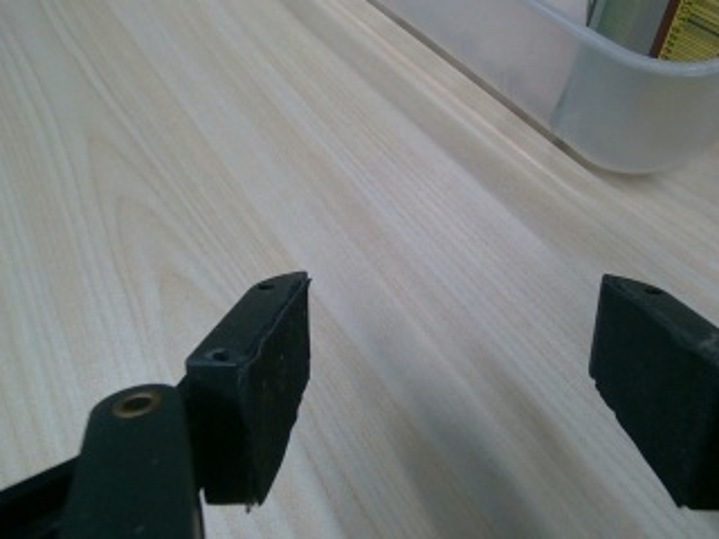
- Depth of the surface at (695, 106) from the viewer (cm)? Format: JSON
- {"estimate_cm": 11.9}
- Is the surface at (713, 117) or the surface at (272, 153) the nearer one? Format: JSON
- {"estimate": "surface at (713, 117)"}
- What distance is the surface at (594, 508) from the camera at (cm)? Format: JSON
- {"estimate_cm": 11.4}
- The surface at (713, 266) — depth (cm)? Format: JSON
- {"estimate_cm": 13.7}
